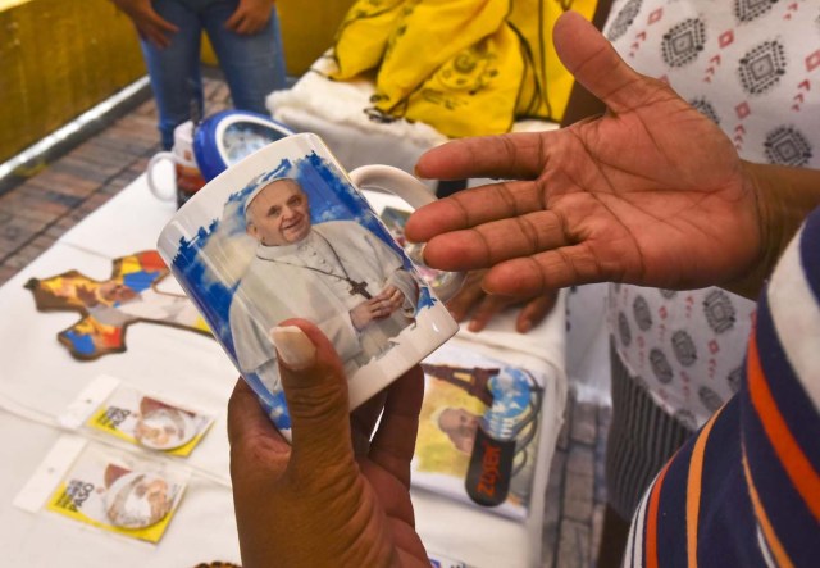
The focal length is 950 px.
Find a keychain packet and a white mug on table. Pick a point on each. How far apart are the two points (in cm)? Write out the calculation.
Keychain packet: at (105, 489), depth ≈ 71.7 cm
White mug on table: at (180, 166), depth ≈ 95.1 cm
Gap in the image plane ≈ 27.2 cm
Depth gap = 95.1 - 71.7 = 23.4 cm
Distance = sqrt(gap in the image plane^2 + depth gap^2) = sqrt(27.2^2 + 23.4^2) = 35.9 cm
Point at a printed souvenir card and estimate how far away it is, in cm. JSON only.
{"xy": [478, 431], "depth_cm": 79.1}
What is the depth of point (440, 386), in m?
0.831
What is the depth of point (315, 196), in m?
0.548
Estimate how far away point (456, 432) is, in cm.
79.0
